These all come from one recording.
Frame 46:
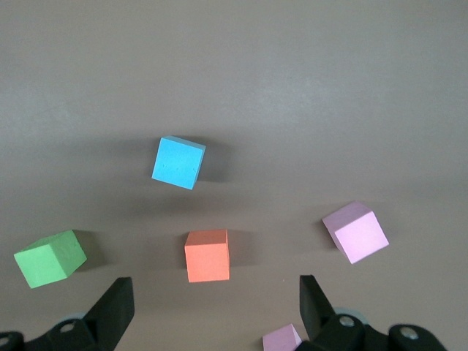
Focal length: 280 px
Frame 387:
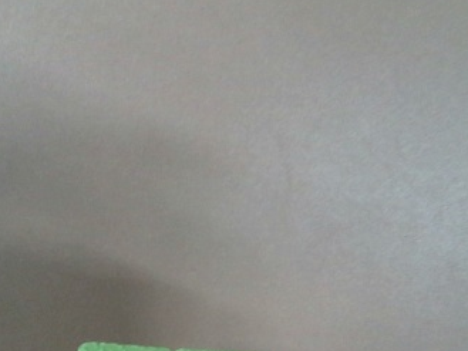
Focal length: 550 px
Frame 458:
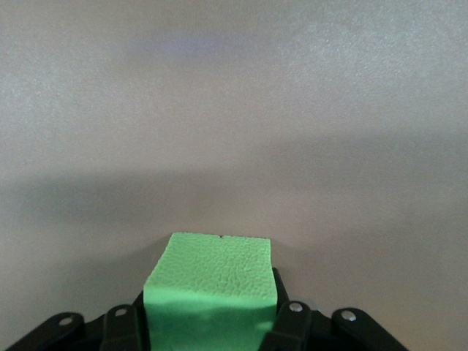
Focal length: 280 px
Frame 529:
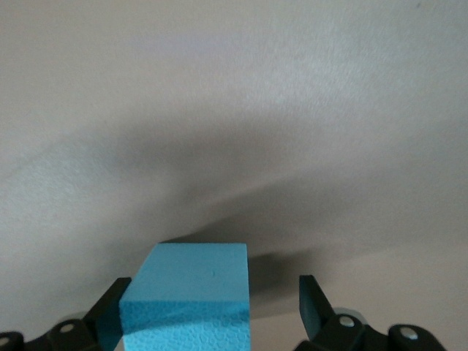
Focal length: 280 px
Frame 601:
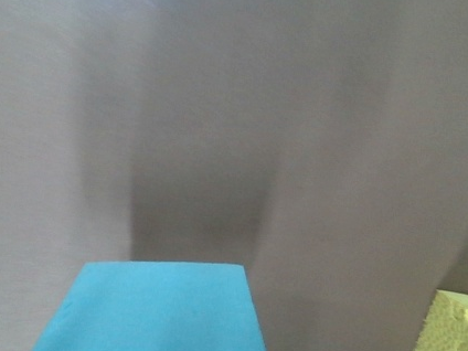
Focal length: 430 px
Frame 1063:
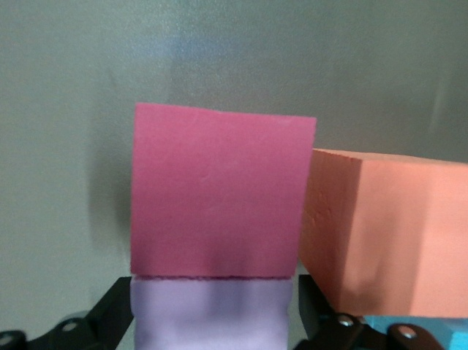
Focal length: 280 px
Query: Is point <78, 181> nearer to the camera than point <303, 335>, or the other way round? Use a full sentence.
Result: The nearer to the camera, of point <303, 335> and point <78, 181>, is point <78, 181>.
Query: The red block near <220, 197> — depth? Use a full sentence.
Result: The picture puts the red block near <220, 197> at a depth of 95mm.
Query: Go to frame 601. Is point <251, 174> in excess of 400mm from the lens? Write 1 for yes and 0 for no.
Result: 0
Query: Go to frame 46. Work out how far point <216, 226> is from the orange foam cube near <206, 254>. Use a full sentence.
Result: A straight line from point <216, 226> to the orange foam cube near <206, 254> would be 63mm long.
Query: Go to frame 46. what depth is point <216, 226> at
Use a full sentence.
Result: The distance between the lens and point <216, 226> is 469mm.
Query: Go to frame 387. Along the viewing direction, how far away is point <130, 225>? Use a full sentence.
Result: Point <130, 225> sits 256mm from the camera.
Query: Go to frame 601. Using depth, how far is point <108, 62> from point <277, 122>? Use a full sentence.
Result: The straight-line distance between point <108, 62> and point <277, 122> is 84mm.
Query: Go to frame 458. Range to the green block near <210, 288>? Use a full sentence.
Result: The z-distance from the camera to the green block near <210, 288> is 119mm.
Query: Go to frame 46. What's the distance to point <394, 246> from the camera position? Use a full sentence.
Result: Relative to the camera, point <394, 246> sits at a depth of 474mm.
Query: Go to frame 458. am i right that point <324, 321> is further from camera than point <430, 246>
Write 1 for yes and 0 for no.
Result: 0
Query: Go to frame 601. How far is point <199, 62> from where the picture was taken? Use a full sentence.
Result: The z-distance from the camera to point <199, 62> is 199mm.
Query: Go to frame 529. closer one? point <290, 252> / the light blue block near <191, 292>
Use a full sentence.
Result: In the depth comparison of point <290, 252> and the light blue block near <191, 292>, the closer one is the light blue block near <191, 292>.
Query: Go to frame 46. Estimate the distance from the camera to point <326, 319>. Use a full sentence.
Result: From the look of it, point <326, 319> is 113mm from the camera.
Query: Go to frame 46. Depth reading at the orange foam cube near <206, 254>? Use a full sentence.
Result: The range from the camera to the orange foam cube near <206, 254> is 416mm.
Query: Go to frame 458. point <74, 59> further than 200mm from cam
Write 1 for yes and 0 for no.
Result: 0
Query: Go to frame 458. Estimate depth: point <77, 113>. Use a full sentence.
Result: From the look of it, point <77, 113> is 163mm from the camera.
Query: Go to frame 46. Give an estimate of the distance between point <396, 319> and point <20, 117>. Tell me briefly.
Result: Straight-line distance, point <396, 319> to point <20, 117>: 713mm.
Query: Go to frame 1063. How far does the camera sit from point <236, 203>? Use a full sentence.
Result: The z-distance from the camera to point <236, 203> is 96mm.
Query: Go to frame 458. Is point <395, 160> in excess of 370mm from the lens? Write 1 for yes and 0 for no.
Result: 0
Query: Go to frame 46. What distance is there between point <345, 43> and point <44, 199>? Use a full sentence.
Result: distance from point <345, 43> to point <44, 199> is roughly 533mm
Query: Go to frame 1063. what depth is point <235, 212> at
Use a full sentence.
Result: The distance between the camera and point <235, 212> comes out to 96mm.
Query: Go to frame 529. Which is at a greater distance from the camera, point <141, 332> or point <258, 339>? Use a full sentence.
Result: Given point <141, 332> and point <258, 339>, the farther one from the lens is point <258, 339>.
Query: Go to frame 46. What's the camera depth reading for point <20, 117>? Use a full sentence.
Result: The distance from the camera to point <20, 117> is 435mm.
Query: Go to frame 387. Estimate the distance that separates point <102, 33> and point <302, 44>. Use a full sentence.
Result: Point <302, 44> lies at a distance from point <102, 33> of about 90mm.
